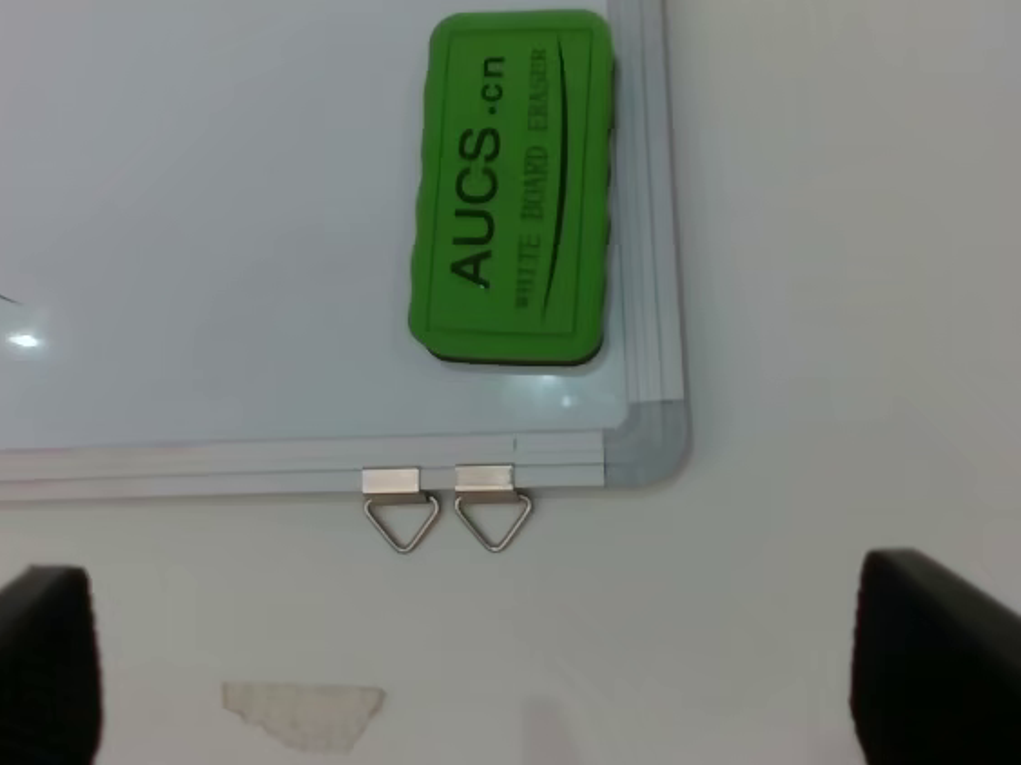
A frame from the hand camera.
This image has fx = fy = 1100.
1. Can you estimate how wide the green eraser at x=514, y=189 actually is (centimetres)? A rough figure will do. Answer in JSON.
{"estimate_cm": 6}
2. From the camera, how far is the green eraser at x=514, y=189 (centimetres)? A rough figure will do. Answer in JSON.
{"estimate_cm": 33}
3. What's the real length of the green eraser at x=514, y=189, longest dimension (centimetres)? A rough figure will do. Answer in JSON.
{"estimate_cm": 11}
